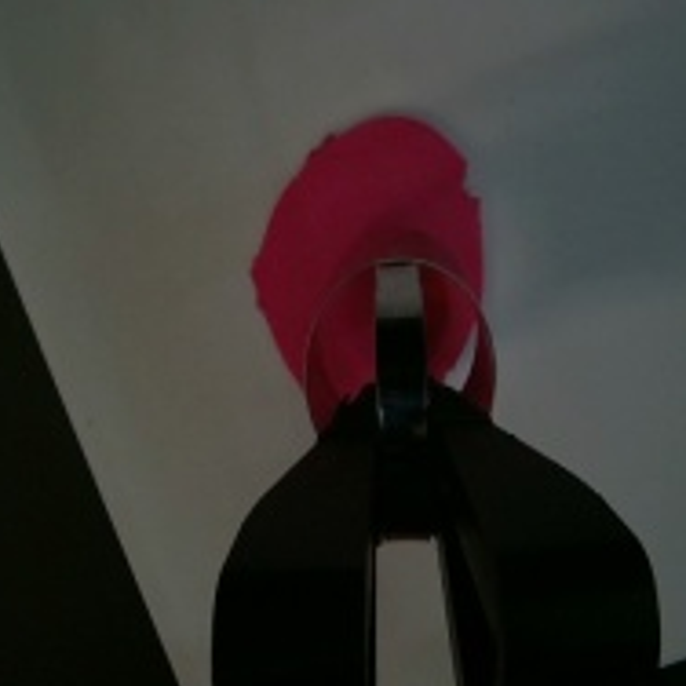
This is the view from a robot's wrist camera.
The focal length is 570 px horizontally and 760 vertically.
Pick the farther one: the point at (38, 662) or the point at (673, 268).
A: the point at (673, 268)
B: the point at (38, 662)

B

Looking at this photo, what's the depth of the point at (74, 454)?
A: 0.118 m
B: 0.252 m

B

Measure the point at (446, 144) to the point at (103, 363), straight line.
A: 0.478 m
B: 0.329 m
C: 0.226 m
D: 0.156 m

D

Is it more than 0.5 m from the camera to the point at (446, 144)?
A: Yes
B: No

B

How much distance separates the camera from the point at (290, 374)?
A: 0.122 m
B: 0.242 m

B

